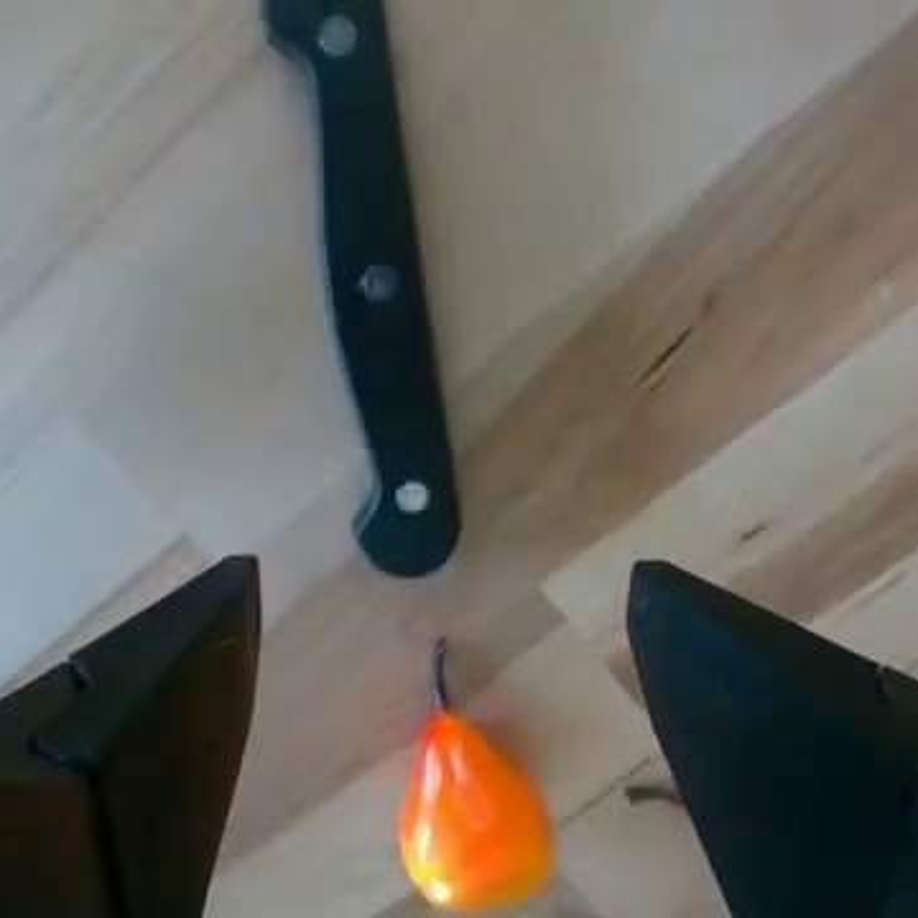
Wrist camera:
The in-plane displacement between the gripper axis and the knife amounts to 13 mm left and 70 mm up.
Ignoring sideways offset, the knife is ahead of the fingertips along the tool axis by 57 mm.
